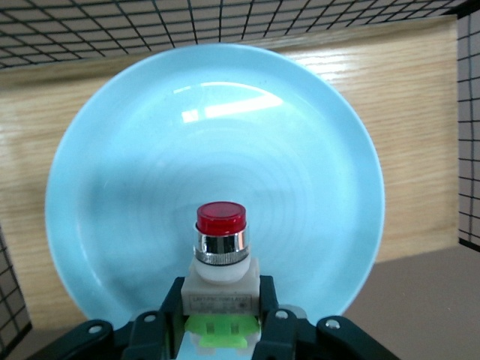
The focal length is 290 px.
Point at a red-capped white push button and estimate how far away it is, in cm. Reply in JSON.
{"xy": [221, 248], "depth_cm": 13.4}
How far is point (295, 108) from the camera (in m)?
0.167
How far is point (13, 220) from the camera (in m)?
0.161
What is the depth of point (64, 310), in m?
0.174
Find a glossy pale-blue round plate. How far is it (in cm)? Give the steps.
Pixel: (113, 188)
Edge pixels: (46, 189), (382, 181)
Size in pixels = √((382 - 46)² + (189 - 181)²) = 336 px
Actual size ≈ 18.4 cm
Depth = focal length × actual size / size in pixels = 290 × 18.4 / 336 = 15.9 cm
